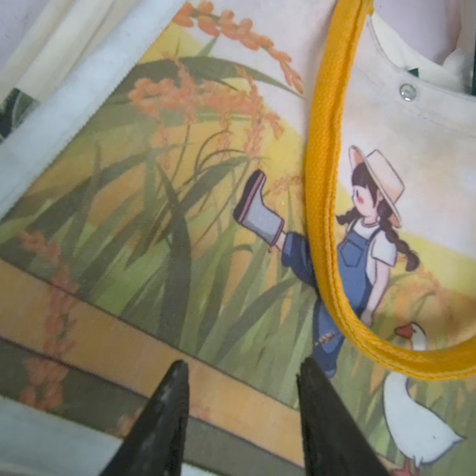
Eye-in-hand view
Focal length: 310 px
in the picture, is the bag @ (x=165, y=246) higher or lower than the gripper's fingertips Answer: Higher.
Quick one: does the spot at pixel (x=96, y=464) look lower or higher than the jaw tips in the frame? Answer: Lower.
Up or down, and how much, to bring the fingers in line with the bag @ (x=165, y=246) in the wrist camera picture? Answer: Up by 1.6 cm.
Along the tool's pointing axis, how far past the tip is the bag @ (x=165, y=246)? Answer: About 4.3 cm.
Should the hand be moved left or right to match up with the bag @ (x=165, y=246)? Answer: Left.
